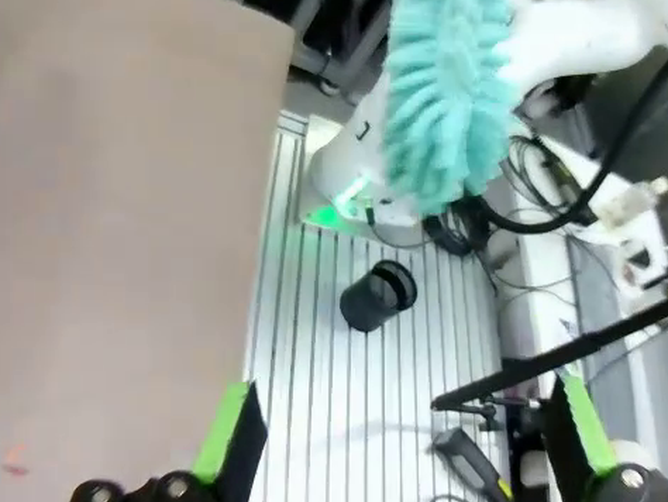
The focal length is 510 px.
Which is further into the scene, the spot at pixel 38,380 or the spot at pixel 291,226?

The spot at pixel 291,226.

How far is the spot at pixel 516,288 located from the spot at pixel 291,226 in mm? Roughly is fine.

Approximately 406 mm.

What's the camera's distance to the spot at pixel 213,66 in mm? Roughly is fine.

Approximately 830 mm.

